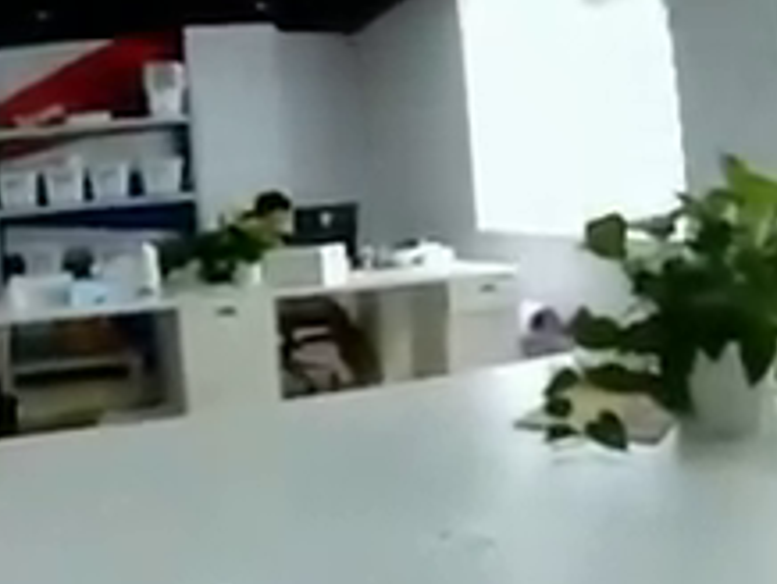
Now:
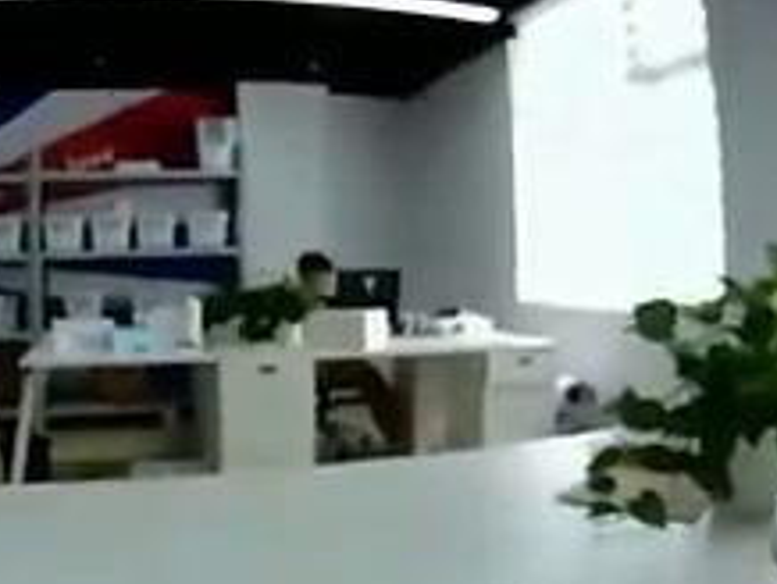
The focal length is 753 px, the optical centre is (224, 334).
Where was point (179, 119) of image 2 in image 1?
[127, 68]
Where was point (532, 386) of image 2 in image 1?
[496, 312]
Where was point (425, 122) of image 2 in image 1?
[376, 55]
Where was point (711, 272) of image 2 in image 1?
[669, 191]
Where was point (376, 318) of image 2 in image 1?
[334, 253]
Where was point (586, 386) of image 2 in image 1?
[550, 310]
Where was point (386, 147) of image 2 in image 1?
[337, 82]
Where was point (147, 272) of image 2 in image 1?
[104, 223]
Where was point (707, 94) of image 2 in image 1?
[659, 14]
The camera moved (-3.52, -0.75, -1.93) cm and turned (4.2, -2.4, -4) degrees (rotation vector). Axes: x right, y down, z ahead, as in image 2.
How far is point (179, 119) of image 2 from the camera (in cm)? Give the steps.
In image 1: (127, 68)
Lens distortion: too large to triangulate
Depth ≈ 560.0 cm
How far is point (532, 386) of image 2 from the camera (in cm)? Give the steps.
In image 1: (496, 312)
Lens distortion: too large to triangulate
Depth ≈ 364.4 cm
